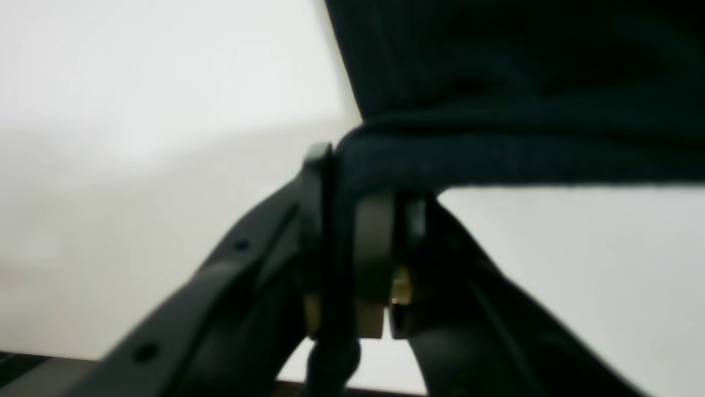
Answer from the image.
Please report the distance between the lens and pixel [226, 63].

Around 20.6 centimeters.

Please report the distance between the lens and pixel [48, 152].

Around 25.9 centimeters.

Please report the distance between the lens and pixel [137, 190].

Around 25.3 centimeters.

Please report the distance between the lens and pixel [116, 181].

Around 25.6 centimeters.

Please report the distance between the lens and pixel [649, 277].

Around 14.8 centimeters.

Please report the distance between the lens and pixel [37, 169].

Around 26.4 centimeters.

